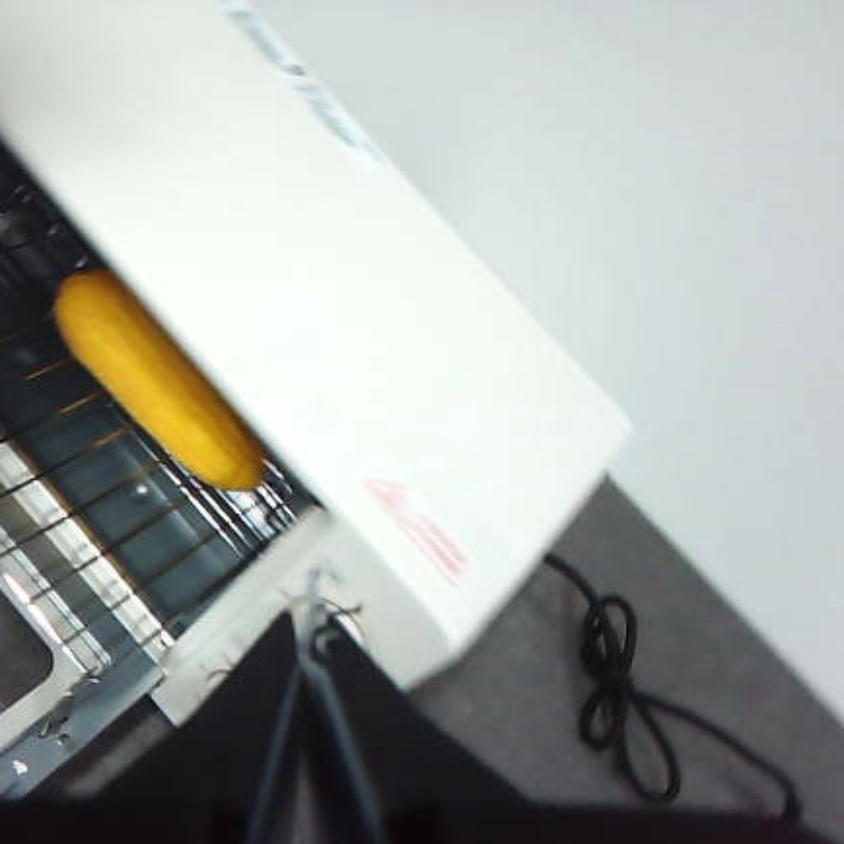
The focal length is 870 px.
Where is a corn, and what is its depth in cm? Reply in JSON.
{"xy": [156, 378], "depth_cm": 40.8}
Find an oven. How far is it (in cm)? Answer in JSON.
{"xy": [312, 253], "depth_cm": 37.3}
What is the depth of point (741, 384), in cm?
69.3
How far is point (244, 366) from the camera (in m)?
0.31
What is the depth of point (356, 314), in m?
0.37
